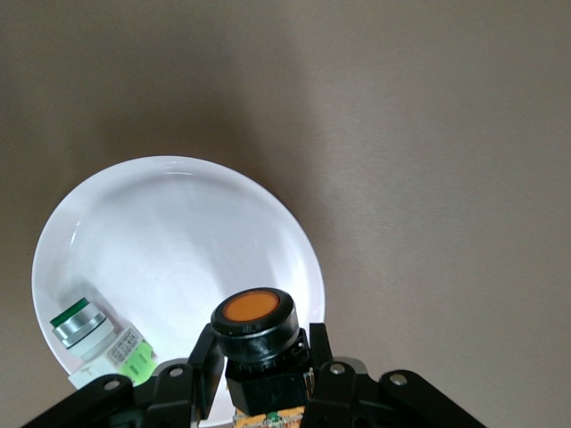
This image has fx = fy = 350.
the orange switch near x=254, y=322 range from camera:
12.7 cm
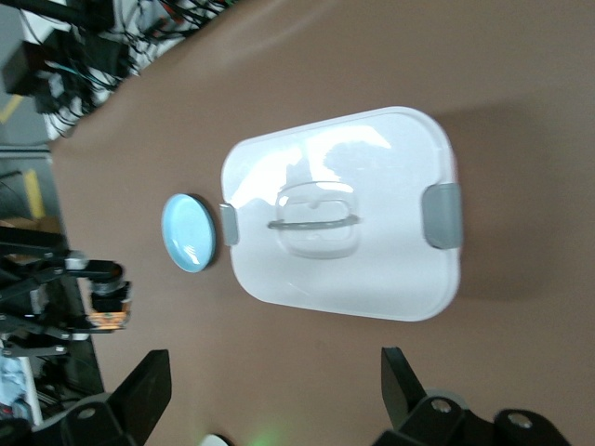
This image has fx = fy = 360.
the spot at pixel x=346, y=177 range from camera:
41.8 cm
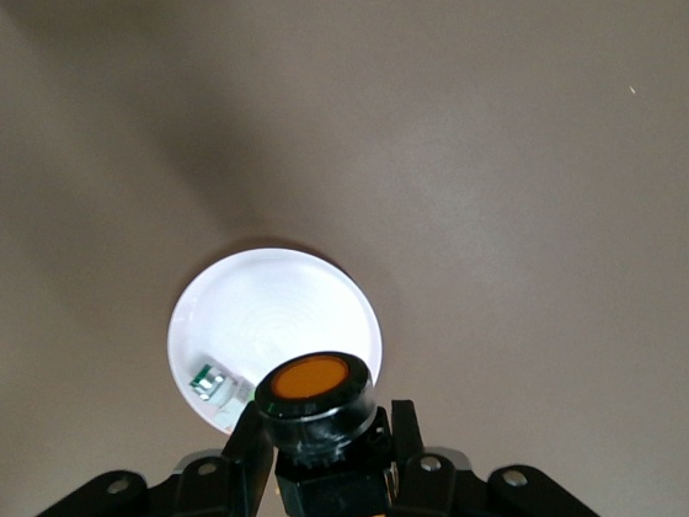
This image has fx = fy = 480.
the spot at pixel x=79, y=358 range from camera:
43.5 cm
